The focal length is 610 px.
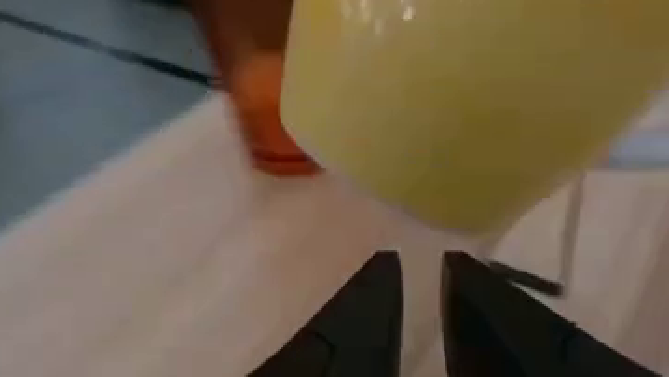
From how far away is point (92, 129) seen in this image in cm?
238.9

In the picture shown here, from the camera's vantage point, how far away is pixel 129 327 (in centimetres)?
22.8

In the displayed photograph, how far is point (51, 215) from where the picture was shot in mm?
288

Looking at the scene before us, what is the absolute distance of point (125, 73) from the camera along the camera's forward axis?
8.994 ft

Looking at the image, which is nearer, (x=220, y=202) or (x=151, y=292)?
(x=151, y=292)

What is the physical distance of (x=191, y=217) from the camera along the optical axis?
0.900 feet

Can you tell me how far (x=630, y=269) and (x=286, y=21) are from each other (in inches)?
12.02

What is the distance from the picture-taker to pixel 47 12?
346.1 cm

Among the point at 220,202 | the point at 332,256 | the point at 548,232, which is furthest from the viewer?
the point at 548,232

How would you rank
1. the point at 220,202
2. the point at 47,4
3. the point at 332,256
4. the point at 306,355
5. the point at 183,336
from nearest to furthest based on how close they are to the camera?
1. the point at 306,355
2. the point at 183,336
3. the point at 332,256
4. the point at 220,202
5. the point at 47,4

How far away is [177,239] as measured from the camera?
26.4 centimetres

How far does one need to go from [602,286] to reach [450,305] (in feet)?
1.141

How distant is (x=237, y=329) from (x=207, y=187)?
91mm

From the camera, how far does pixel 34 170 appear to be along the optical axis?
2.206 meters

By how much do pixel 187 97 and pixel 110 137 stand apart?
34.0 centimetres

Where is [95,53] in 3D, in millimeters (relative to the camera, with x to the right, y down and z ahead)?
(-1131, -644, 2943)

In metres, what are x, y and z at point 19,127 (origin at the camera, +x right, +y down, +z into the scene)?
(-1.242, -0.240, 2.465)

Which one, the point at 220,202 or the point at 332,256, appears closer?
the point at 332,256

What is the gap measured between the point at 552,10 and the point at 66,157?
2383 mm

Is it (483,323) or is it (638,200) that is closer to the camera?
(483,323)

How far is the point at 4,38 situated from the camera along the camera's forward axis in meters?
3.209

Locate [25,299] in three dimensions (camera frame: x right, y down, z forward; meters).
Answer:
(-0.122, 0.044, 0.246)

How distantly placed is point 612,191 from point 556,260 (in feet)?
0.316
